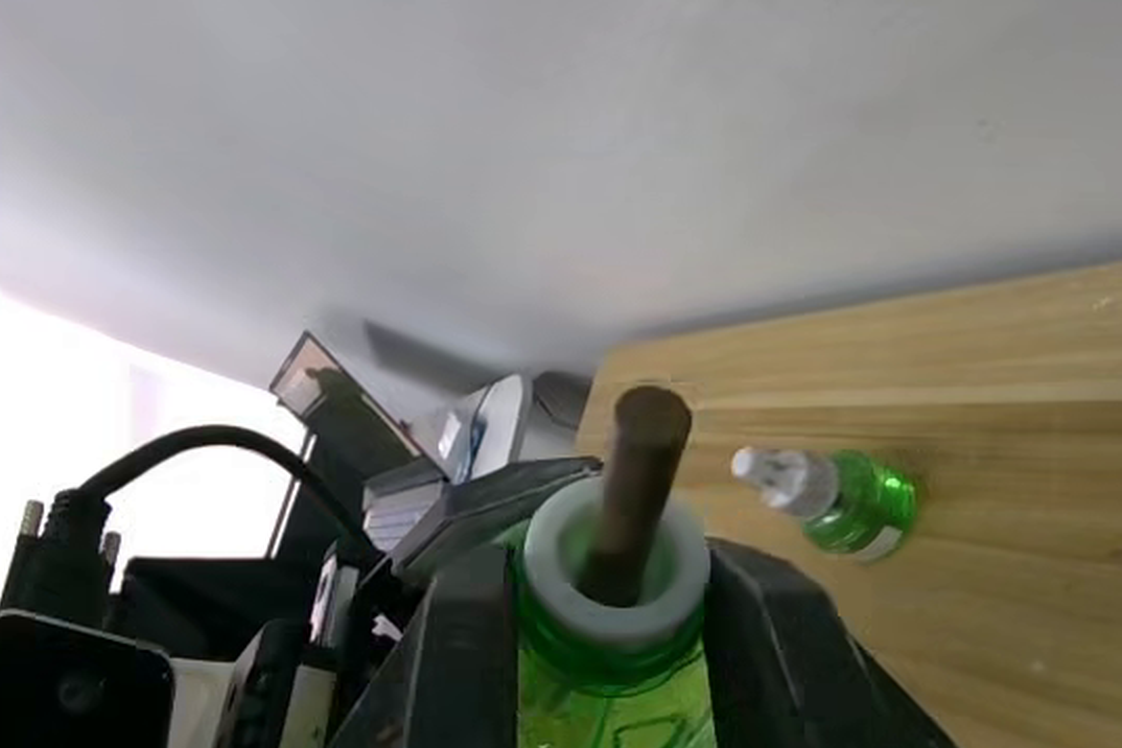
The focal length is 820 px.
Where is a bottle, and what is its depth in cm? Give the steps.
Location: (855, 504)
Endpoints: (739, 450), (908, 534)
Size in pixels = √((908 - 739)² + (534 - 450)²) = 189 px
Real size ≈ 8.0 cm
Distance from the camera = focal length · real size / size in pixels = 820 · 8.0 / 189 = 34.7 cm
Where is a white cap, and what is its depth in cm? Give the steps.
Location: (795, 481)
Endpoints: (743, 481), (839, 485)
Size in pixels = √((839 - 743)² + (485 - 481)²) = 96 px
Real size ≈ 4.0 cm
Distance from the camera = focal length · real size / size in pixels = 820 · 4.0 / 96 = 34.2 cm
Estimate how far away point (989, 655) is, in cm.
28.8
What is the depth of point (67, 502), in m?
0.178
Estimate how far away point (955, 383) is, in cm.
33.4
